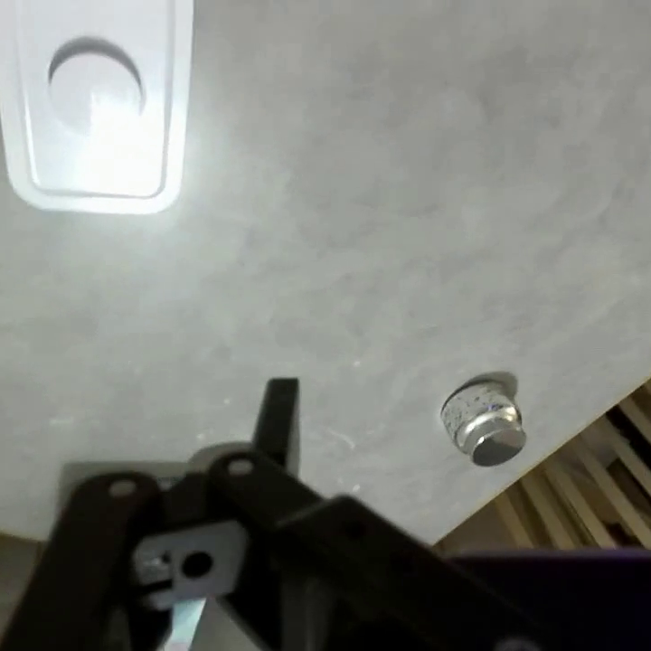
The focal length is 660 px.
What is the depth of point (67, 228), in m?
0.474
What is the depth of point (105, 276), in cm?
50.8
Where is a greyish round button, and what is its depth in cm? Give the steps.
Location: (478, 412)
Opposite edges: (454, 442), (516, 405)
Apparent size = sqrt((516 - 454)**2 + (442 - 405)**2) = 72 px
Actual size ~ 7.8 cm
Distance = focal length * actual size / apparent size = 660 * 7.8 / 72 = 71.5 cm
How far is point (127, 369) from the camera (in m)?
0.575
